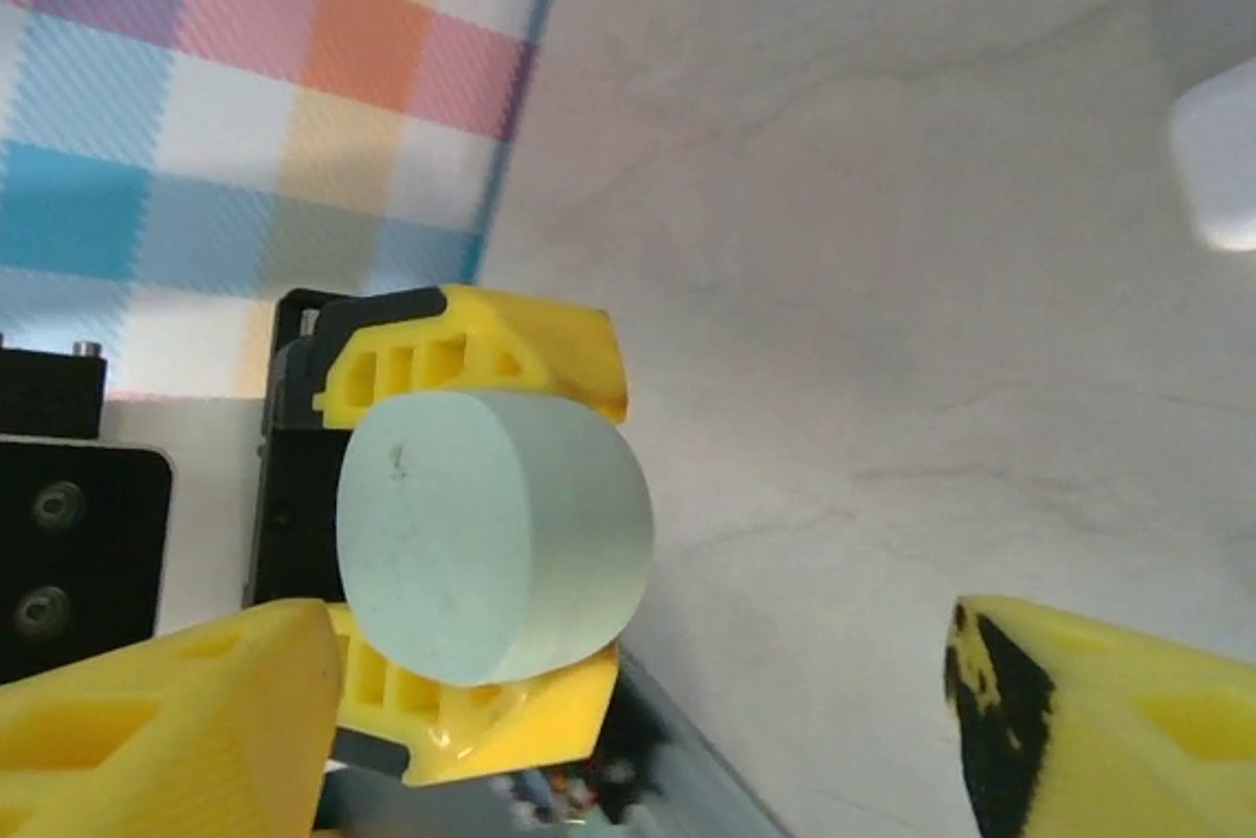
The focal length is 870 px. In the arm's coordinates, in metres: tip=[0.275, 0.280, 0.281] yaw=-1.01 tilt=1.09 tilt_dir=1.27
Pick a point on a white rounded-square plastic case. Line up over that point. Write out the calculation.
White rounded-square plastic case: at (1252, 168)
Going straight down, the gripper lands: right of the picture
Offset right in the picture ≈ 0.005 m (as if seen from straight overhead; perspective puts the point's pixel left of the landing spot)
Offset up in the picture ≈ 0.124 m
Picture right, in the arm's axes = (cos(yaw), sin(yaw)) = (cos(-1.01), sin(-1.01)) = (0.532, -0.847)
Picture up, in the arm's axes = (-sin(yaw), cos(yaw)) = (0.847, 0.532)
Move = offset right * picture right + offset up * picture up = 0.005 * (0.532, -0.847) + 0.124 * (0.847, 0.532) = (0.108, 0.062) m
Goal = tip + move = (0.275, 0.280) + (0.108, 0.062) = (0.383, 0.342) m
Length of the move = sqrt(0.108^2 + 0.062^2) = 0.125 m
Lined up before the move (within 0.02 m)? 0.125 >= 0.02, so no
